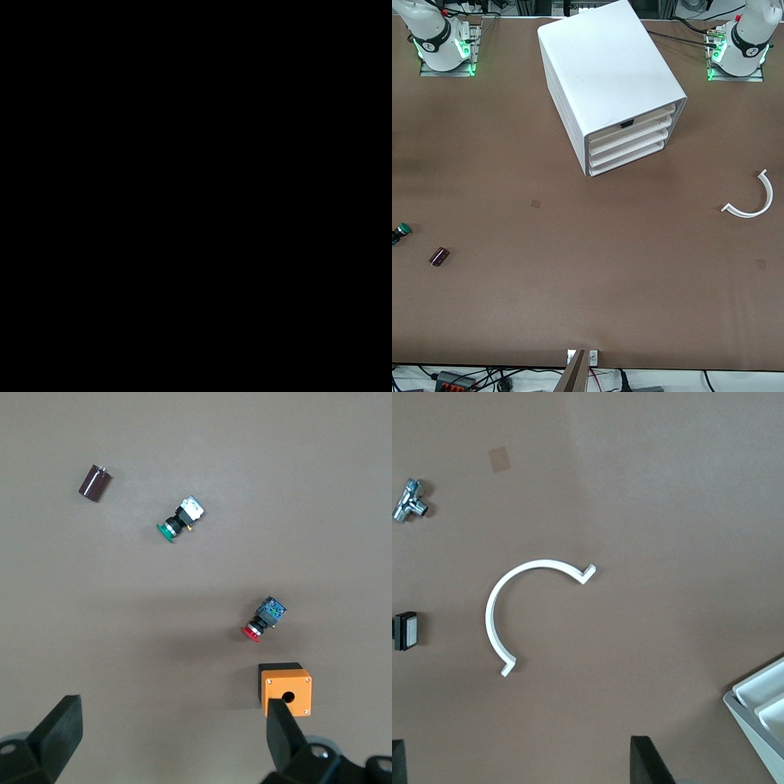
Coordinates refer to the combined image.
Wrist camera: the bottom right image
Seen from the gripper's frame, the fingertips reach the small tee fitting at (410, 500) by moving 170 millimeters left, 168 millimeters up and 358 millimeters forward.
